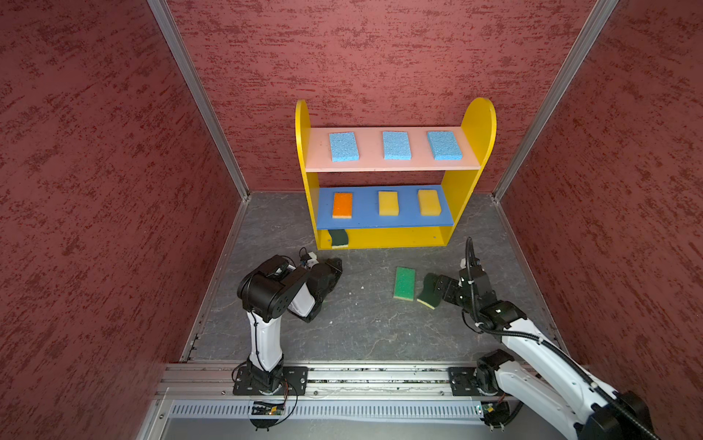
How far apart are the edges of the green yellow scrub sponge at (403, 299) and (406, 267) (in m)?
0.116
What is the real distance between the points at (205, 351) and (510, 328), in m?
0.852
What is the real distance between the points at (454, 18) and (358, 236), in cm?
75.2
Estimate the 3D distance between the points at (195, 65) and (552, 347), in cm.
120.2
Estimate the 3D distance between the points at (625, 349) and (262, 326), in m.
0.890
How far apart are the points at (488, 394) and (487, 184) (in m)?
0.845
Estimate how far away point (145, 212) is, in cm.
70.0
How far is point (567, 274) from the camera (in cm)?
85.7
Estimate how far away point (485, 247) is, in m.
1.054
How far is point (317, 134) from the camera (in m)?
0.817
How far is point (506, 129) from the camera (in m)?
1.014
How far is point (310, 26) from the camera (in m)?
0.752
